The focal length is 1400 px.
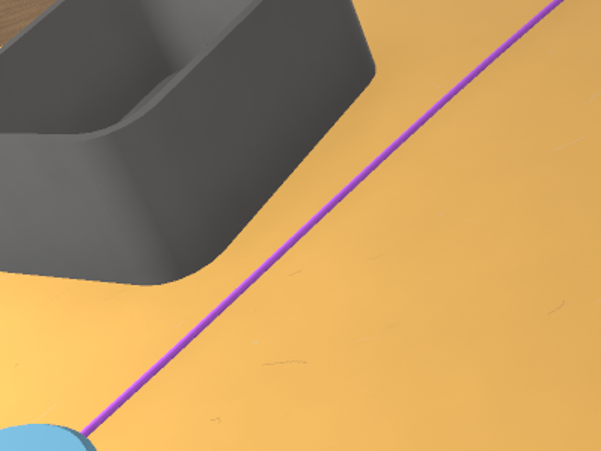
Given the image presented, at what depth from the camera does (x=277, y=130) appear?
2.094 feet

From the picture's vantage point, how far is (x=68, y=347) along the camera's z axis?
1.941 feet

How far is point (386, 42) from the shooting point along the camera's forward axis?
28.60 inches

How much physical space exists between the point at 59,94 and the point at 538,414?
14.04 inches

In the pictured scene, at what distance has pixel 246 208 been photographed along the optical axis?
0.623m

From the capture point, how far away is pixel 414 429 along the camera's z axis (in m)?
0.472

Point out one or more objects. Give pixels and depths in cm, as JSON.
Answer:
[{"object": "bin", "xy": [179, 145], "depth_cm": 58.6}]

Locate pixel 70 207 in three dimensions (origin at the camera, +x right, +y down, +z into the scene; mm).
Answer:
(-100, -8, 603)

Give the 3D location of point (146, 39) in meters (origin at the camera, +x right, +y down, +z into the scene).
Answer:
(-0.084, -0.102, 0.769)

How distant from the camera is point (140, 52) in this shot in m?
0.767

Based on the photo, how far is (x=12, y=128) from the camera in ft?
2.286

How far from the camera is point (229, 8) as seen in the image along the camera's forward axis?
74.4 centimetres
